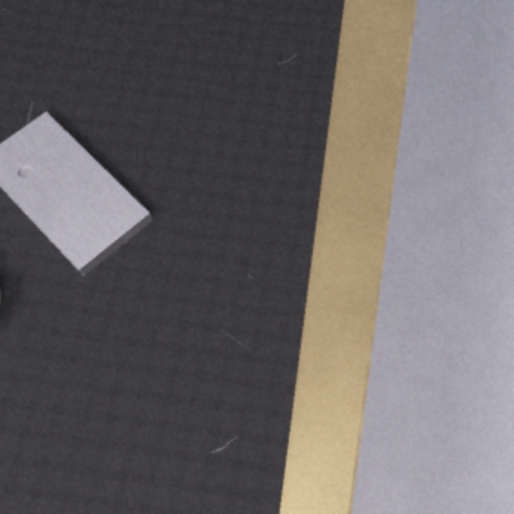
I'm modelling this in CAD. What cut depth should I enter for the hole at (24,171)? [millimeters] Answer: About 3 millimetres.
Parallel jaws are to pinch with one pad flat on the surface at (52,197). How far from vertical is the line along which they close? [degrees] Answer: About 0°.
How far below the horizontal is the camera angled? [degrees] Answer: About 65°.
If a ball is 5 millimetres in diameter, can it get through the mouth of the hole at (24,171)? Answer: Yep.
